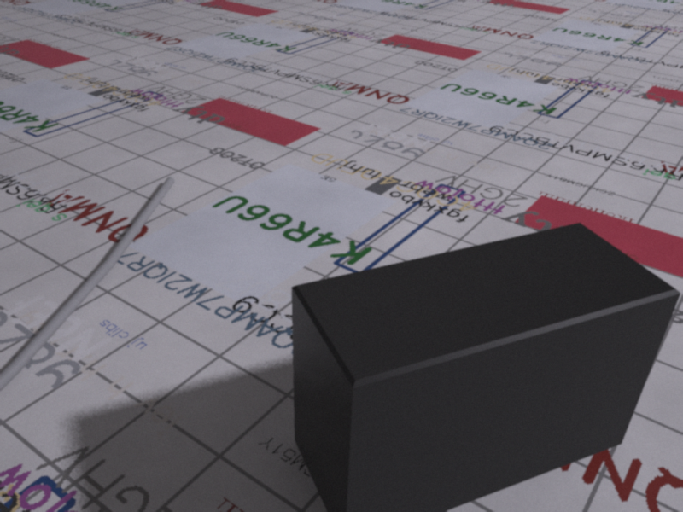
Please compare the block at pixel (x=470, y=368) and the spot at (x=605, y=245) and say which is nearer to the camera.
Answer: The block at pixel (x=470, y=368)
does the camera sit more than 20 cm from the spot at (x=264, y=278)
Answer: Yes
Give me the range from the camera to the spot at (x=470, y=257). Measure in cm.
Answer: Approx. 18.5 cm
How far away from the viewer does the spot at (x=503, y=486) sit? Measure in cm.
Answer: Approx. 19.1 cm
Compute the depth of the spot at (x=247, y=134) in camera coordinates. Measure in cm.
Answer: Approx. 42.0 cm
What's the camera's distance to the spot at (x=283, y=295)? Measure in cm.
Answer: Approx. 27.2 cm
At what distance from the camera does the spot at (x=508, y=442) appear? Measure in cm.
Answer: Approx. 17.9 cm
